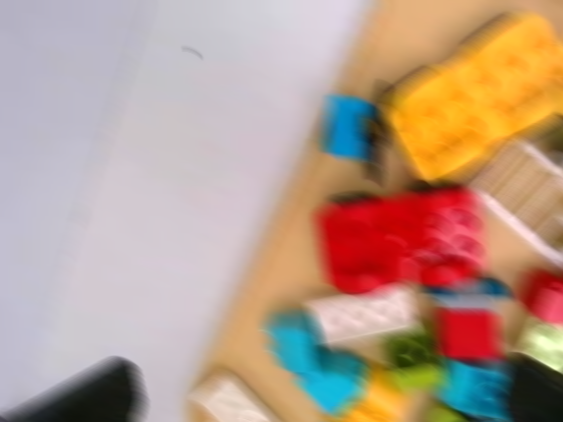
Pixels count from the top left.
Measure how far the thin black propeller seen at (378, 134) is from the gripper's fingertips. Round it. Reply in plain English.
I'd put it at 17 centimetres.

